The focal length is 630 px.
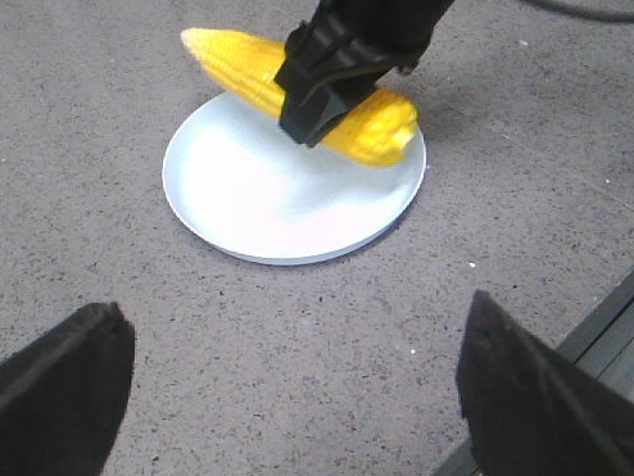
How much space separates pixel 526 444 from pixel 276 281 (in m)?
0.304

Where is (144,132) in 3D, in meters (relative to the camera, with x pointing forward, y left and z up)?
(0.490, 0.136, 0.083)

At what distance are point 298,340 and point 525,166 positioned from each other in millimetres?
203

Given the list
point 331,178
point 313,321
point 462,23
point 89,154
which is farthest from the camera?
point 462,23

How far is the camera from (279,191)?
43.3 centimetres

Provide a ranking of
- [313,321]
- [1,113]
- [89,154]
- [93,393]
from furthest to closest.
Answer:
[1,113] → [89,154] → [313,321] → [93,393]

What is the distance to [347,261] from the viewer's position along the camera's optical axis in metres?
0.397

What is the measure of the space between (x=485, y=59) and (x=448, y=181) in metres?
0.146

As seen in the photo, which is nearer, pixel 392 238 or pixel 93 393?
pixel 93 393

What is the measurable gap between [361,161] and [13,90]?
1.100ft

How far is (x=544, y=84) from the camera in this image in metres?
0.493

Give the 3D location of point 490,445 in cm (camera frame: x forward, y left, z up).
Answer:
(10.2, -2.7, -3.2)

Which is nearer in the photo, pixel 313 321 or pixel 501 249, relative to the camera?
pixel 313 321

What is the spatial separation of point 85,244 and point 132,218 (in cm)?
3.5

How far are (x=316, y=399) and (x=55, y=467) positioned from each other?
26.0 cm

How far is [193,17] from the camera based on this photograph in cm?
59.4

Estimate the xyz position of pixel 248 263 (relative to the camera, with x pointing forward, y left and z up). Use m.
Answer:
(0.401, 0.044, -0.016)

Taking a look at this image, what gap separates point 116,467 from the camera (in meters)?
0.323

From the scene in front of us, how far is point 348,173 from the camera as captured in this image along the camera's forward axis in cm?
43.9

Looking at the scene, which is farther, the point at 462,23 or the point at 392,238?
the point at 462,23

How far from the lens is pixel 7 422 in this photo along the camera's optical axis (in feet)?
0.251

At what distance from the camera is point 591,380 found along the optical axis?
8.6cm

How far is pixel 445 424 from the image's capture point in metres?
0.328
